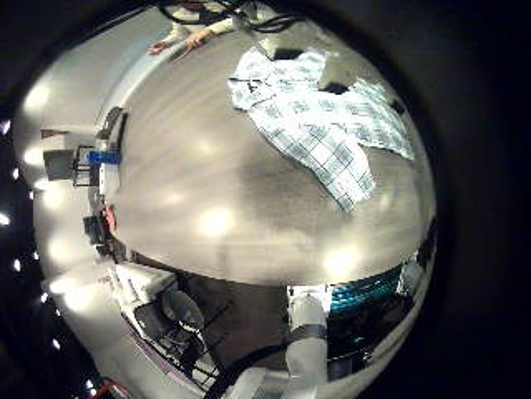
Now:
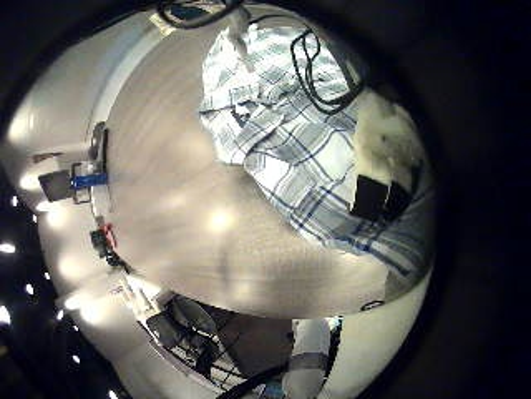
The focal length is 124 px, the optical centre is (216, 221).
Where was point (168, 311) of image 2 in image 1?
[157, 301]
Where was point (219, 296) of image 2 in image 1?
[225, 266]
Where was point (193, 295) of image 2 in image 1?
[197, 268]
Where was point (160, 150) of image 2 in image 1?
[188, 135]
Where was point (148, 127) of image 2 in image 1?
[178, 115]
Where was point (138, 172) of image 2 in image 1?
[160, 152]
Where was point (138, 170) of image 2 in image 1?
[161, 151]
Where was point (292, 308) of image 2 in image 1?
[291, 273]
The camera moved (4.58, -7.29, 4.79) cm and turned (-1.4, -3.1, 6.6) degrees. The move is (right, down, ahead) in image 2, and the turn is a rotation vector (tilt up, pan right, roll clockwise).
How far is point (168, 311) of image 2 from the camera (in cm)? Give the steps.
In image 1: (157, 301)
Lens distortion: too large to triangulate
Estimated depth ≈ 107.9 cm
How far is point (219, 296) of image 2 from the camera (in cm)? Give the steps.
In image 1: (225, 266)
Lens distortion: too large to triangulate
Estimated depth ≈ 26.5 cm
